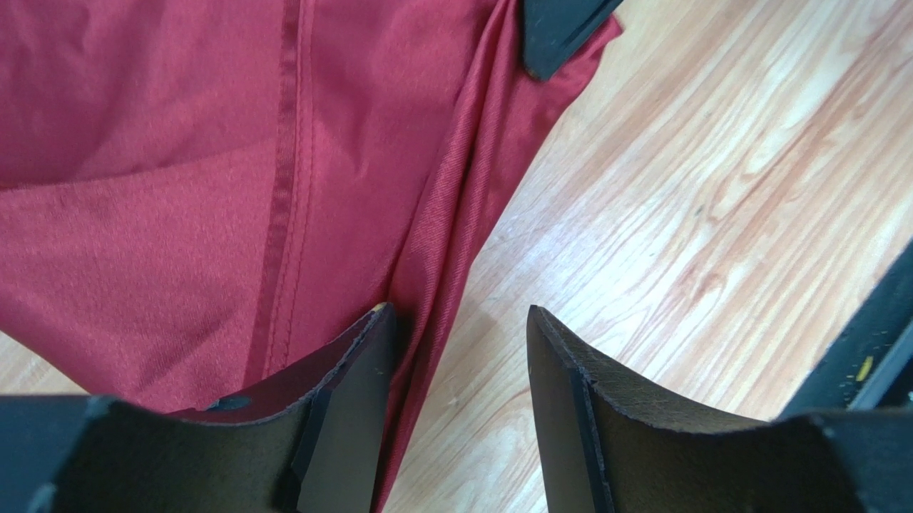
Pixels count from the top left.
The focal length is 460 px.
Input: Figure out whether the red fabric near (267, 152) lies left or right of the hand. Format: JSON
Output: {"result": "left"}
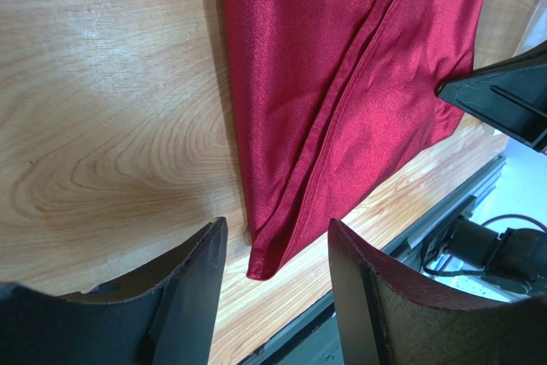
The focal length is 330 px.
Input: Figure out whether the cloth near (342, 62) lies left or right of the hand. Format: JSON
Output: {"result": "right"}
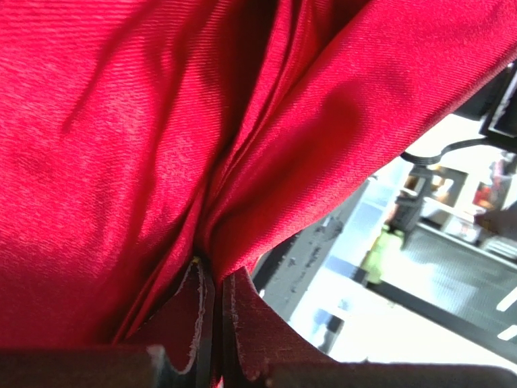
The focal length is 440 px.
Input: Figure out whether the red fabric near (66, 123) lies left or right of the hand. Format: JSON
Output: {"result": "left"}
